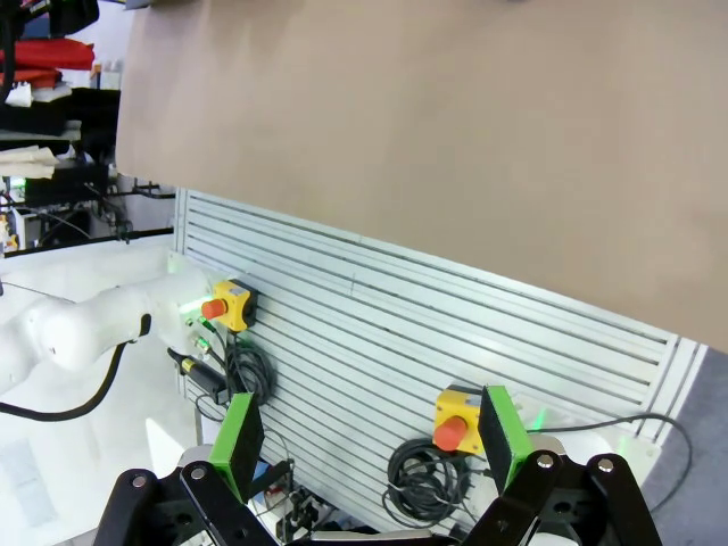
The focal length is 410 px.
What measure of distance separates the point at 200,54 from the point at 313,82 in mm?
268

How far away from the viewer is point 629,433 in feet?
1.495

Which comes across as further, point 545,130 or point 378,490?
point 378,490

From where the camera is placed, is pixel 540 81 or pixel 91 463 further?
pixel 91 463

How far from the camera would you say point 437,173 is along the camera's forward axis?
0.414 meters

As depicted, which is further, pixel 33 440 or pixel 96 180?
pixel 96 180

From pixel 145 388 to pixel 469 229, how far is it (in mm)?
1395

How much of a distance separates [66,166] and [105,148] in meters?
0.352

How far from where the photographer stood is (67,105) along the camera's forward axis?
1.376m

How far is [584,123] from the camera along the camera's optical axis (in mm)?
323

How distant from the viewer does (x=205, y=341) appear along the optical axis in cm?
84.2

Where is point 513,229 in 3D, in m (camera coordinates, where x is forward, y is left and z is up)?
(0.382, -0.146, 0.050)

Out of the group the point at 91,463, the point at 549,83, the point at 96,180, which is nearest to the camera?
the point at 549,83

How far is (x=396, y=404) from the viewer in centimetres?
66.9

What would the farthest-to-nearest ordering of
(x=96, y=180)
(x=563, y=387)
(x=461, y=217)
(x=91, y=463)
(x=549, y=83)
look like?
(x=96, y=180)
(x=91, y=463)
(x=563, y=387)
(x=461, y=217)
(x=549, y=83)

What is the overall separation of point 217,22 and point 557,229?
58.9 cm

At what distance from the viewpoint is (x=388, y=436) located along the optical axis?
69.0cm

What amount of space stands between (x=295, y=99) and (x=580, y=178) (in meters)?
0.356

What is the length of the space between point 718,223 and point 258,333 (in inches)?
30.95

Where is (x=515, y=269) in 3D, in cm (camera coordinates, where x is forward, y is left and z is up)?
(38.8, -15.0, 1.1)

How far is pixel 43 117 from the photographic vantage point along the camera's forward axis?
125.7 cm

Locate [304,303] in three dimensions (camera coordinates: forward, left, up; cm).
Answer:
(74.0, 10.5, -4.1)

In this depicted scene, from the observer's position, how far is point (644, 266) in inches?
12.50
